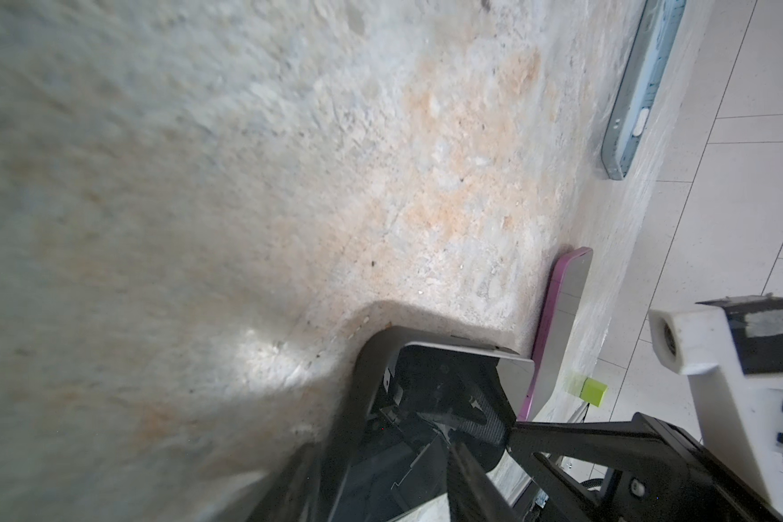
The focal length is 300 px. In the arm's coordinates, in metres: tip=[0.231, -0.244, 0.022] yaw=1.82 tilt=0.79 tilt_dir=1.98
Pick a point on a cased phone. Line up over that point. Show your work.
Cased phone: at (389, 464)
Going straight down, the gripper lands at: (368, 447)
Error right in the picture ≈ 0.010 m
Error up in the picture ≈ -0.014 m
Picture right, in the arm's axes = (cos(yaw), sin(yaw)) = (cos(1.82), sin(1.82)) = (-0.247, 0.969)
Picture up, in the arm's axes = (-sin(yaw), cos(yaw)) = (-0.969, -0.247)
Move = error right × picture right + error up × picture up = 0.010 × (-0.247, 0.969) + (-0.014) × (-0.969, -0.247) = (0.011, 0.013) m
New position = tip + move = (0.231, -0.244) + (0.011, 0.013) = (0.242, -0.231) m
Distance to move = √(0.011² + 0.013²) = 0.017 m
Already lined up (within 0.02 m)? 0.017 < 0.02, so yes
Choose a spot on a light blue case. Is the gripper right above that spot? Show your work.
Light blue case: at (644, 88)
Going straight down, the gripper lands at: (368, 447)
Error right in the picture ≈ 0.300 m
Error up in the picture ≈ 0.137 m
Picture right, in the arm's axes = (cos(yaw), sin(yaw)) = (cos(1.82), sin(1.82)) = (-0.247, 0.969)
Picture up, in the arm's axes = (-sin(yaw), cos(yaw)) = (-0.969, -0.247)
Move = error right × picture right + error up × picture up = 0.300 × (-0.247, 0.969) + 0.137 × (-0.969, -0.247) = (-0.207, 0.257) m
New position = tip + move = (0.231, -0.244) + (-0.207, 0.257) = (0.024, 0.013) m
Distance to move = √((-0.207)² + 0.257²) = 0.330 m
Lined up (within 0.02 m)? 0.330 ≥ 0.02, so no
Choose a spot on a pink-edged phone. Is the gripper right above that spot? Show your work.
Pink-edged phone: at (561, 316)
Going straight down, the gripper lands at: (368, 447)
Error right in the picture ≈ 0.211 m
Error up in the picture ≈ -0.026 m (as if seen from straight overhead; perspective puts the point's pixel above the landing spot)
Picture right, in the arm's axes = (cos(yaw), sin(yaw)) = (cos(1.82), sin(1.82)) = (-0.247, 0.969)
Picture up, in the arm's axes = (-sin(yaw), cos(yaw)) = (-0.969, -0.247)
Move = error right × picture right + error up × picture up = 0.211 × (-0.247, 0.969) + (-0.026) × (-0.969, -0.247) = (-0.027, 0.211) m
New position = tip + move = (0.231, -0.244) + (-0.027, 0.211) = (0.204, -0.033) m
Distance to move = √((-0.027)² + 0.211²) = 0.213 m
Lined up (within 0.02 m)? 0.213 ≥ 0.02, so no
